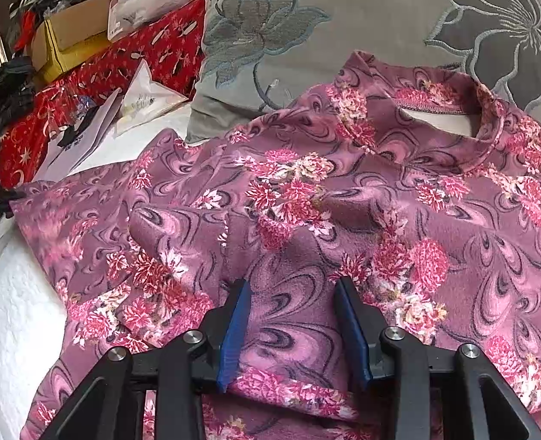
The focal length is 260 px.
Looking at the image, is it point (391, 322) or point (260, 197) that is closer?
point (391, 322)

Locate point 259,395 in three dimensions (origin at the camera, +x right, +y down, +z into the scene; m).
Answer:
(-0.005, 0.062, 0.079)

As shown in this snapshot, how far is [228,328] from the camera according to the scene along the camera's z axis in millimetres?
84

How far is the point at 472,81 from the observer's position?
0.142 m

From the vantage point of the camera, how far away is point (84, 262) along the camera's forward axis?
15.7cm

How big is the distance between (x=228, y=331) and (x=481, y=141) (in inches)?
7.48

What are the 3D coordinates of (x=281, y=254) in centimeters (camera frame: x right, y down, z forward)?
(0.5, 1.6, 12.4)

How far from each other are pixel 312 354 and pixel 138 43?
63.3cm

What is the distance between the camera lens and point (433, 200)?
5.01 inches

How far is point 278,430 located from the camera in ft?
0.241

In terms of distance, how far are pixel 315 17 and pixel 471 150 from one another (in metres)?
0.182

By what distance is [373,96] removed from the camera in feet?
0.520

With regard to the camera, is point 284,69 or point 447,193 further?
point 284,69

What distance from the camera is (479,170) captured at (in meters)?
0.138

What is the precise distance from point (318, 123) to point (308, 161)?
0.099ft

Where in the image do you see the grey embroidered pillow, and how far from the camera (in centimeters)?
(371,10), 16.9 centimeters

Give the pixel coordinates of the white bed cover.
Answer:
[15, 310]

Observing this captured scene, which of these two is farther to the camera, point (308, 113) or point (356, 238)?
point (308, 113)

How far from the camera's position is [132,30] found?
0.443 meters
